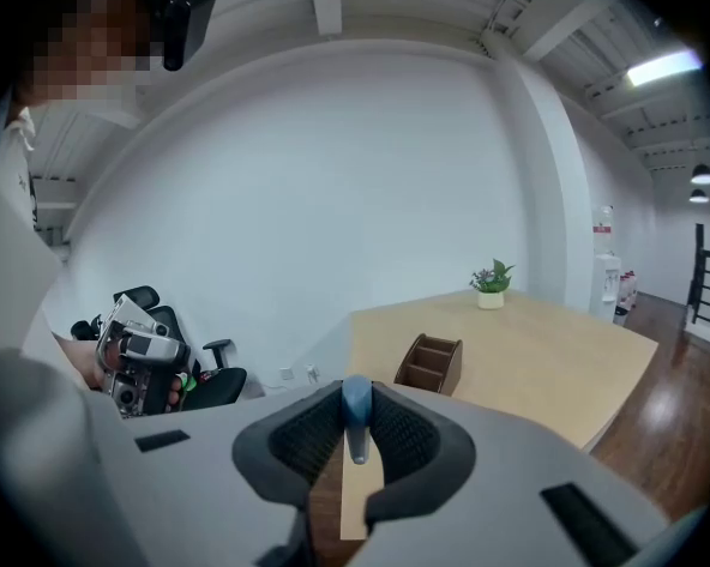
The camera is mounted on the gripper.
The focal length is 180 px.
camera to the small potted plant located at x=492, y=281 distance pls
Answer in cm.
68.2 centimetres

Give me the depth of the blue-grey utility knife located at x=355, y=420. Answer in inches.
3.6 inches

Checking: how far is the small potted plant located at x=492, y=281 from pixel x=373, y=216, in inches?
27.1 inches

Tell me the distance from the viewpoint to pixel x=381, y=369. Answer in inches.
19.5 inches

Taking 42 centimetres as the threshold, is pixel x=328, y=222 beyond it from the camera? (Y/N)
Y

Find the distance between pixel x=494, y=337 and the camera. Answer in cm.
50.3 centimetres

